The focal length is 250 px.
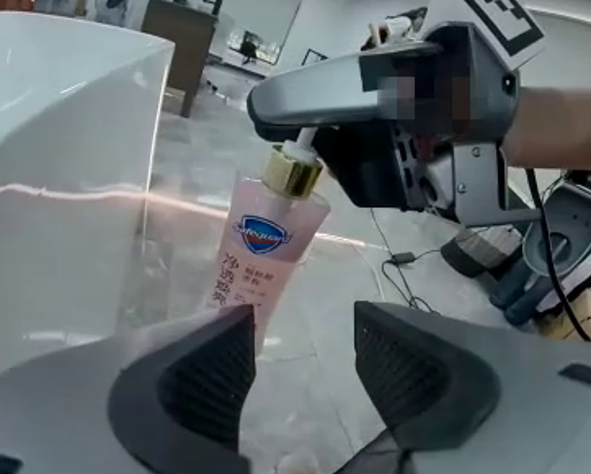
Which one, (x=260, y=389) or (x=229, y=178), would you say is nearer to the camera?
(x=260, y=389)

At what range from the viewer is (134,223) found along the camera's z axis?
689mm

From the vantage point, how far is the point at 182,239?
2.582 feet

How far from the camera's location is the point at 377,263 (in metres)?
1.126

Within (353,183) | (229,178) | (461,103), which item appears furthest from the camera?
(229,178)

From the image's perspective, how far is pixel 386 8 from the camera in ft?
9.412

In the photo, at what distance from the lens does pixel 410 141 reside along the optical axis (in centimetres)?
13.8

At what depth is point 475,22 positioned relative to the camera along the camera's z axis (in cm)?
7.7

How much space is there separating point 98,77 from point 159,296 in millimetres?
565

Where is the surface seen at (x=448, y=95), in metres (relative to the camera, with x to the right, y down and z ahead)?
(0.080, -0.071, 0.101)

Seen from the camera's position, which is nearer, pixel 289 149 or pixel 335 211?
pixel 289 149

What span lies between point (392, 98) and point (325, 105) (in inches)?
1.31

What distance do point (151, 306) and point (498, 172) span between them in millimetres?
716

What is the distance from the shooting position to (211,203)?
974 mm

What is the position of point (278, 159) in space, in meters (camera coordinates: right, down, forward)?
(-0.010, -0.045, 0.137)

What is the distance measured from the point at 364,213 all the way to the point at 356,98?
4.716ft

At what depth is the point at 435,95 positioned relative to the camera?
0.103 m

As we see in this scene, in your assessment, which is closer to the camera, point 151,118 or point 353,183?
point 353,183

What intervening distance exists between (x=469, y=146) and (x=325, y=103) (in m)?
0.081

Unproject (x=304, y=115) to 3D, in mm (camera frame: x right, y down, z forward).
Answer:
(4, -58, 108)

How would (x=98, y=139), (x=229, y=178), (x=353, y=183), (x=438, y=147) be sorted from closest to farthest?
(x=438, y=147)
(x=353, y=183)
(x=98, y=139)
(x=229, y=178)

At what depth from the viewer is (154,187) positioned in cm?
90.3

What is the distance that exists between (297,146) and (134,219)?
0.731 m
